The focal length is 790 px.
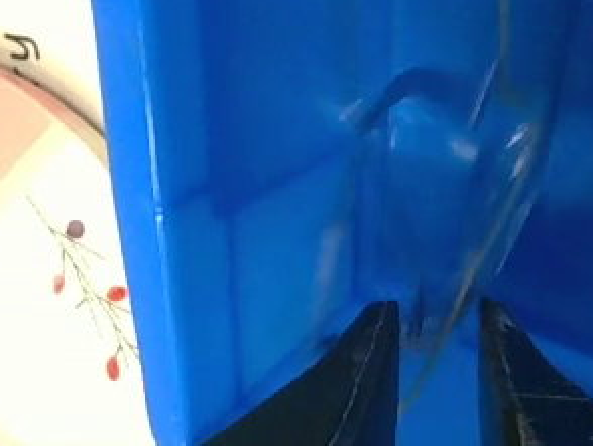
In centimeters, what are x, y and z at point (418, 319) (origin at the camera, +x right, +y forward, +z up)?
(3.3, 20.9, -2.6)

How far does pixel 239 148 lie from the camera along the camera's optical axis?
15.6 centimetres

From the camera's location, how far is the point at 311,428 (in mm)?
88

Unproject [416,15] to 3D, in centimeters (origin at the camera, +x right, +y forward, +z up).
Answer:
(2.8, 18.4, 4.9)

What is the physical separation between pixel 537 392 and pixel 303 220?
0.308ft

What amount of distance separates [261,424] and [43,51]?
0.22m

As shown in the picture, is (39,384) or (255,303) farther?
(39,384)

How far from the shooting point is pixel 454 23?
7.07 inches

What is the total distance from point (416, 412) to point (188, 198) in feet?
0.24

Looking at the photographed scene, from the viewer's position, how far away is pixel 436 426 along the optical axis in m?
0.18

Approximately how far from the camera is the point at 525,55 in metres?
0.17

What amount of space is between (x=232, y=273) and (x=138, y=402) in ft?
0.58

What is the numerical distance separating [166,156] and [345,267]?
0.07 meters

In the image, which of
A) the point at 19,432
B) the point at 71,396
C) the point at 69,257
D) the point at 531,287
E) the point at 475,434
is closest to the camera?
the point at 475,434

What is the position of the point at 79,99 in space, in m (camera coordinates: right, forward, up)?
(-0.071, 0.276, 0.041)

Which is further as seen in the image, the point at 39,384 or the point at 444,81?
the point at 39,384

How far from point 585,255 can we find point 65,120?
175 millimetres

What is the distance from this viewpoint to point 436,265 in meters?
0.21

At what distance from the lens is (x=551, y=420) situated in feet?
0.28

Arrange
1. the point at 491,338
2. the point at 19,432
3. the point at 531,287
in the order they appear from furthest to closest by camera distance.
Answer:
the point at 19,432, the point at 531,287, the point at 491,338

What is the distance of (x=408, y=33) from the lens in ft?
0.61

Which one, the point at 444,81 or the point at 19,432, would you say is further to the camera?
the point at 19,432

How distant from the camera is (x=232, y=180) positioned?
157 mm
